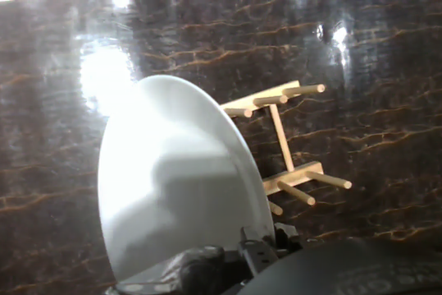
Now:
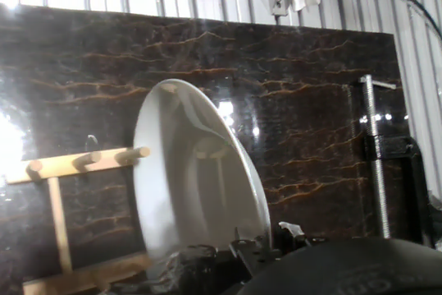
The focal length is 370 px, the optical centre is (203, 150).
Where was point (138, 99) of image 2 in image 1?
[227, 61]
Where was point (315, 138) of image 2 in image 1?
[407, 86]
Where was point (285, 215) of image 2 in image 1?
[368, 163]
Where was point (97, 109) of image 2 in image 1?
[195, 74]
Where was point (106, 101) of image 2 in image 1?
[200, 66]
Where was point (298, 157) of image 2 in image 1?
[386, 106]
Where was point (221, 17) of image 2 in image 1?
out of view
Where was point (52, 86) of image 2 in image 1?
[159, 57]
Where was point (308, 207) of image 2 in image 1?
[393, 155]
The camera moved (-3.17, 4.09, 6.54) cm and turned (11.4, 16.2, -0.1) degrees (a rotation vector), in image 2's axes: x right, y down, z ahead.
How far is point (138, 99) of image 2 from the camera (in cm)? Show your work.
Match in image 1: (227, 61)
Lens distortion: small
Corrected for the turn = (227, 61) rotated by (-11.4, -16.2, 0.1) degrees = (122, 136)
Shift in y = 136 - 99 = 37 px
Pixels from centre = 136 - 150 = -14 px
Depth = (focal length · move down - pixels from centre · move ahead) / shift = (370 · 4.09 - (-14) · 6.54) / 37 = (1513.3 - (-91.56)) / 37 = 1604.86 / 37 = 43.4 cm
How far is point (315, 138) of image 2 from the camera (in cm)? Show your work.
Match in image 1: (407, 86)
Lens distortion: small
Corrected for the turn = (407, 86) rotated by (-11.4, -16.2, 0.1) degrees = (284, 164)
Shift in x = 284 - 315 = -31 px
Pixels from centre = 284 - 203 = 81 px
Depth = (focal length · move right - pixels from centre · move ahead) / shift = (370 · (-3.17) - 81 · 6.54) / (-31) = (-1172.9 - 529.74) / (-31) = -1702.64 / (-31) = 54.9 cm
